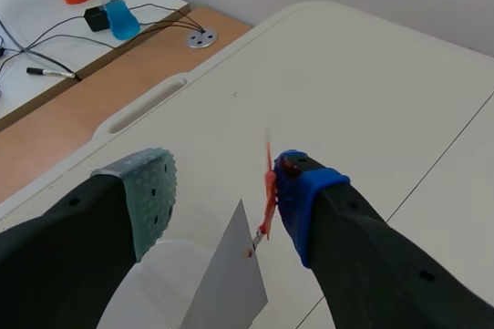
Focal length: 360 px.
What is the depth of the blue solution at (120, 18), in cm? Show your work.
Physical span: about 5.8 cm
Edge pixels: (110, 24), (131, 14)
Apparent span = sqrt((131 - 110)^2 + (24 - 14)^2) = 23 px
Depth = focal length * physical span / apparent span = 360 * 5.8 / 23 = 90.8 cm
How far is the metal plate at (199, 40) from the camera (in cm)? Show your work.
Physical span: about 7.4 cm
Edge pixels: (187, 42), (217, 34)
Apparent span = sqrt((217 - 187)^2 + (42 - 34)^2) = 31 px
Depth = focal length * physical span / apparent span = 360 * 7.4 / 31 = 85.9 cm
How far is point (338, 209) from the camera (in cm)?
7.6
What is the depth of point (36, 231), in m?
0.061
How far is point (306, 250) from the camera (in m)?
0.093
